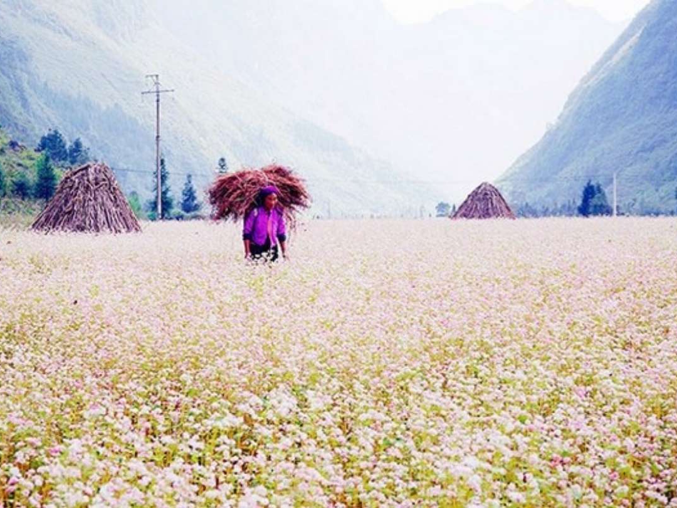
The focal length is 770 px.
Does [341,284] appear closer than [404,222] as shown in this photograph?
Yes

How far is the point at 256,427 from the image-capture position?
5.85m

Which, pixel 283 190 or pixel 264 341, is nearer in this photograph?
pixel 264 341

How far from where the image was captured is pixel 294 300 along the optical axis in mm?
10365

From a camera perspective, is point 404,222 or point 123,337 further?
point 404,222

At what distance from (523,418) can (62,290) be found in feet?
25.5

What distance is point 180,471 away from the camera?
16.3ft

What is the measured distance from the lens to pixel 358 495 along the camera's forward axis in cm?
484

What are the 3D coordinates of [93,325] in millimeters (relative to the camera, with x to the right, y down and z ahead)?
(-2781, 814, 8773)

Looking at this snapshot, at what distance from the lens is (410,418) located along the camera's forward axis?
6.06 metres

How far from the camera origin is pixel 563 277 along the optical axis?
1319 centimetres

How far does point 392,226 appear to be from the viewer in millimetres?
37551

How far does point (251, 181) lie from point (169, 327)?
7.28m

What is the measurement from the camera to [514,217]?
43818 mm

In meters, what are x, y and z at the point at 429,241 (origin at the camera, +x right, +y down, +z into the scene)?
(2.66, -0.36, 22.55)

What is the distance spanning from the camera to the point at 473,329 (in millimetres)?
8769

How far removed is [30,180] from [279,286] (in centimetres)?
4164

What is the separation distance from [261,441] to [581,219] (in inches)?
1651

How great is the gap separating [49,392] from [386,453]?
9.32 feet

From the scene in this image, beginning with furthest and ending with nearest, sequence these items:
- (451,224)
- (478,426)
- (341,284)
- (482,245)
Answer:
(451,224) → (482,245) → (341,284) → (478,426)

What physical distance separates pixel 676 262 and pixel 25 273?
12.2 meters

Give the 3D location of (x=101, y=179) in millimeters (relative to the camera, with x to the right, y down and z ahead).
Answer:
(-8321, -2606, 27146)

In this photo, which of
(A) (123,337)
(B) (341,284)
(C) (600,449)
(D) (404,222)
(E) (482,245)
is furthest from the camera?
(D) (404,222)
